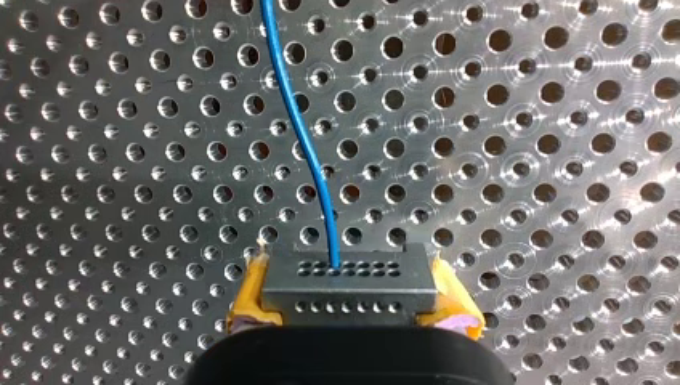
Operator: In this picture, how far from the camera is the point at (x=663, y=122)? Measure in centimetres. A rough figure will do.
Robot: It's 18 centimetres away.
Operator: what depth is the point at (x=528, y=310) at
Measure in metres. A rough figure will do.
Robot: About 0.22 metres.
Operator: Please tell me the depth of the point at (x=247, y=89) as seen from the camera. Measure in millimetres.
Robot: Approximately 206 millimetres.
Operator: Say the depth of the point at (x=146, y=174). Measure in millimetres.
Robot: Depth: 228 millimetres.
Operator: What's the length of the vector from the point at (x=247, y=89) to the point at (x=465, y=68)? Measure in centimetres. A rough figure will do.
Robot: ~9 centimetres
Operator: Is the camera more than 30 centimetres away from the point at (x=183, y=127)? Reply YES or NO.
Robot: NO.
